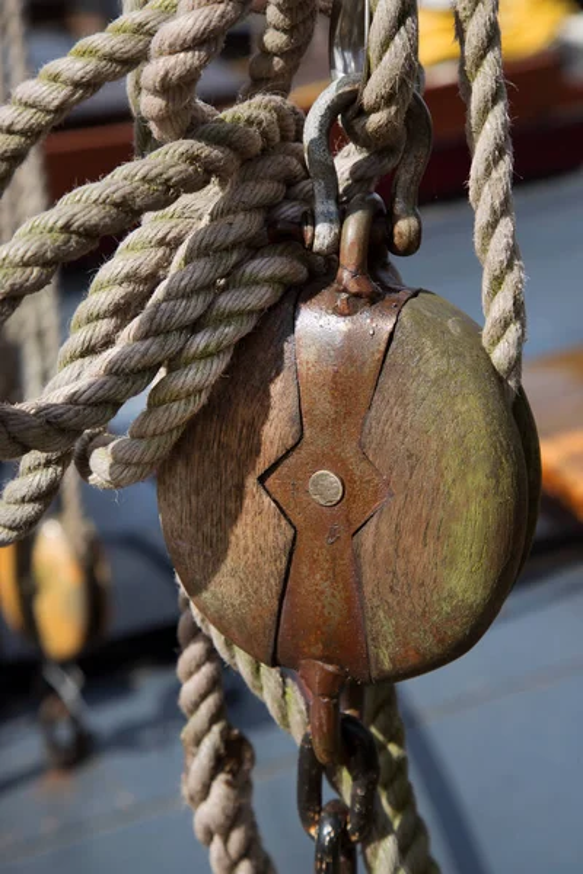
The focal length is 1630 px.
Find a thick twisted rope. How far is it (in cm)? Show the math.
Location: (214, 758)
Edge pixels: (182, 595), (238, 871)
Size in the image = √((238 − 182)² + (871 − 595)²) = 282 px
True size ≈ 14.0 cm
Depth = focal length × true size / size in the image = 1630 × 14.0 / 282 = 80.9 cm
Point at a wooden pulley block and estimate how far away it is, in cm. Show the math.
Location: (356, 482)
Edge pixels: (317, 697), (373, 198)
Size in the image = √((373 − 317)² + (697 − 198)²) = 502 px
True size ≈ 21.3 cm
Depth = focal length × true size / size in the image = 1630 × 21.3 / 502 = 69.2 cm
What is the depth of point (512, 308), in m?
0.689
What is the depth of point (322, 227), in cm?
68.9
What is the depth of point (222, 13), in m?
0.671
